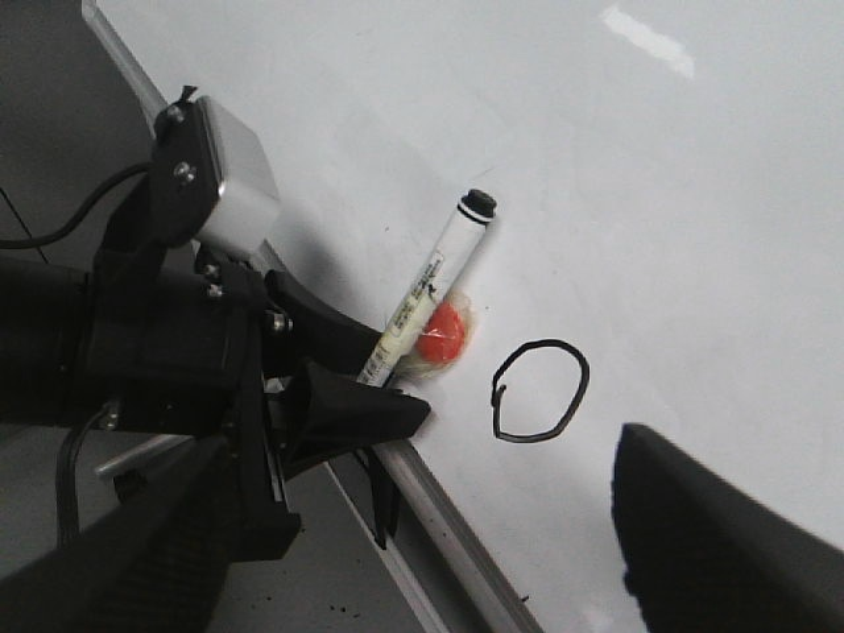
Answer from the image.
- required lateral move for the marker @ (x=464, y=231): right
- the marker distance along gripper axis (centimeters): 15.5
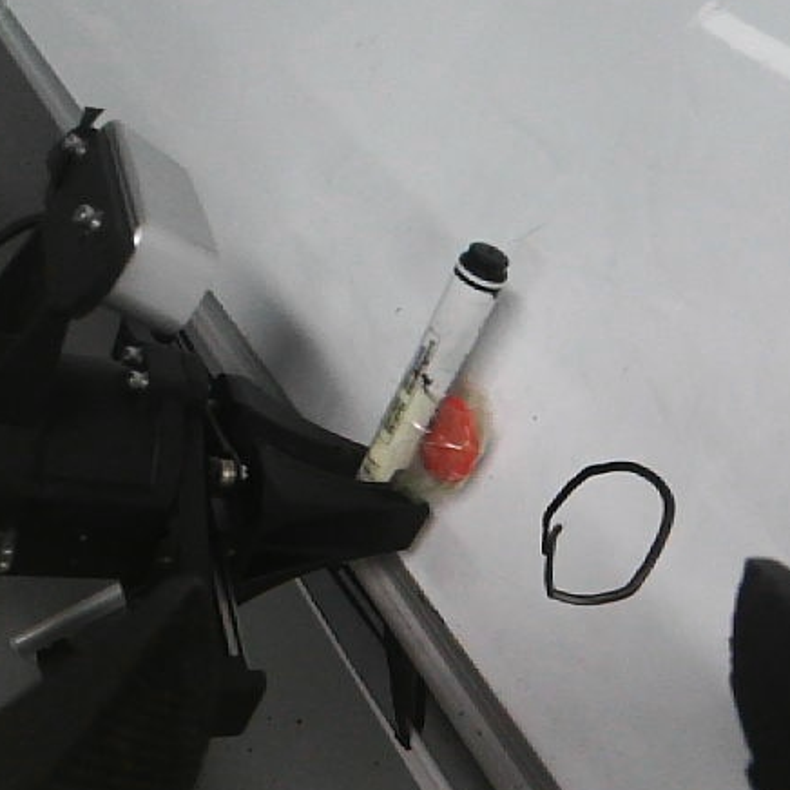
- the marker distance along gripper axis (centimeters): 15.0
